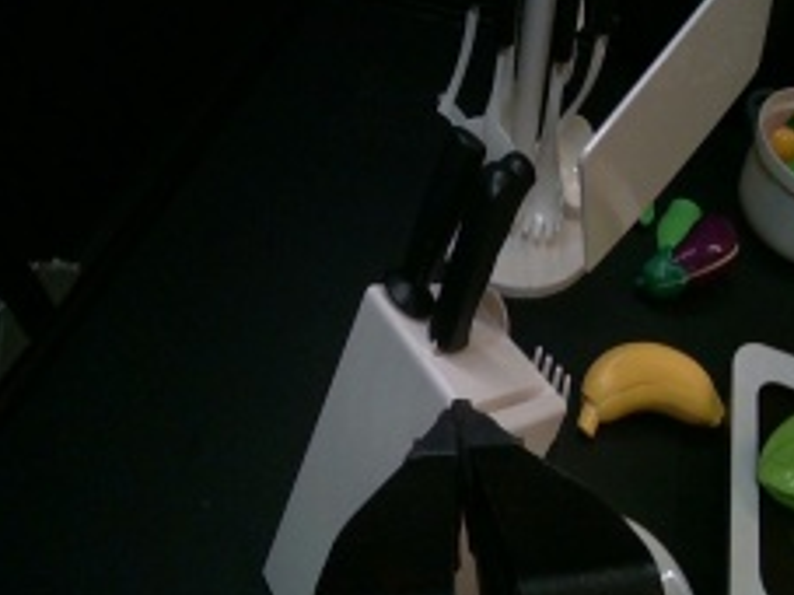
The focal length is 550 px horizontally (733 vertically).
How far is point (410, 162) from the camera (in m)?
0.455
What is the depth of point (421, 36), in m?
0.548
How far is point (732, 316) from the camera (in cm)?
39.8
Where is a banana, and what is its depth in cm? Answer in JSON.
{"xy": [627, 379], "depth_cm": 33.5}
